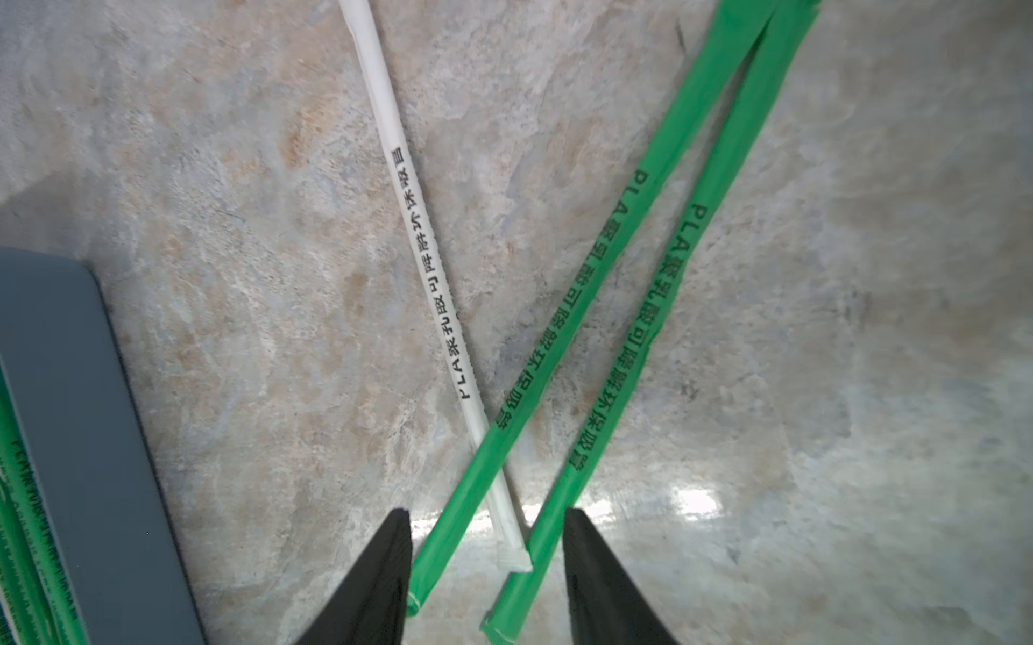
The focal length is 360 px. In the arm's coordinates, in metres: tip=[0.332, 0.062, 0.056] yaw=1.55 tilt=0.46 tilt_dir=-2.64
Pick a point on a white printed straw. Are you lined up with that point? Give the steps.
White printed straw: at (514, 560)
Going straight down, the gripper lands at: (524, 457)
Error right in the picture ~ -0.003 m
Error up in the picture ~ -0.038 m
Picture right, in the arm's axes = (cos(yaw), sin(yaw)) = (cos(1.55), sin(1.55)) = (0.021, 1.000)
Picture up, in the arm's axes = (-sin(yaw), cos(yaw)) = (-1.000, 0.021)
Move = error right * picture right + error up * picture up = -0.003 * (0.021, 1.000) + (-0.038) * (-1.000, 0.021) = (0.038, -0.004) m
New position = tip + move = (0.332, 0.062) + (0.038, -0.004) = (0.370, 0.058) m
Length of the move = sqrt(0.038**2 + (-0.004)**2) = 0.038 m
Lined up (within 0.02 m)? 0.038 >= 0.02, so no
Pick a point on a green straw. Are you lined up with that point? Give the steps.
Green straw: at (665, 287)
Going straight down, the gripper lands at: (524, 457)
Error right in the picture ~ 0.046 m
Error up in the picture ~ 0.060 m
Picture right, in the arm's axes = (cos(yaw), sin(yaw)) = (cos(1.55), sin(1.55)) = (0.021, 1.000)
Picture up, in the arm's axes = (-sin(yaw), cos(yaw)) = (-1.000, 0.021)
Move = error right * picture right + error up * picture up = 0.046 * (0.021, 1.000) + 0.060 * (-1.000, 0.021) = (-0.059, 0.047) m
New position = tip + move = (0.332, 0.062) + (-0.059, 0.047) = (0.273, 0.109) m
Length of the move = sqrt((-0.059)**2 + 0.047**2) = 0.075 m
Lined up (within 0.02 m)? 0.075 >= 0.02, so no
